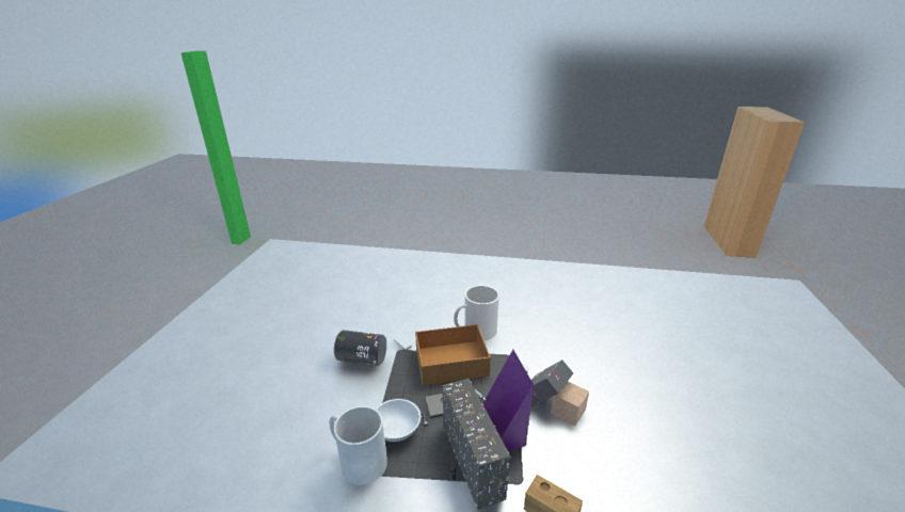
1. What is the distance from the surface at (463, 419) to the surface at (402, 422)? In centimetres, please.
18.8 centimeters.
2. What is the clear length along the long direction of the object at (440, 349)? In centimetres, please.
15.3 centimeters.
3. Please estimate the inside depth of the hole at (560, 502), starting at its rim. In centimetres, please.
0.5 centimeters.
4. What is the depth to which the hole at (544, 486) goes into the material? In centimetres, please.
0.8 centimeters.
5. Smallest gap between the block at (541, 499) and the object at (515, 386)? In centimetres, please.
8.7 centimeters.
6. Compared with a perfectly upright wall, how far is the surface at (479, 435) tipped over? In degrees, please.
90 deg.
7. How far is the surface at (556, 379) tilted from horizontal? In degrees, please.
37 deg.
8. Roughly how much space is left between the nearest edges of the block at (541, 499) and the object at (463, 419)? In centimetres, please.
3.0 centimeters.
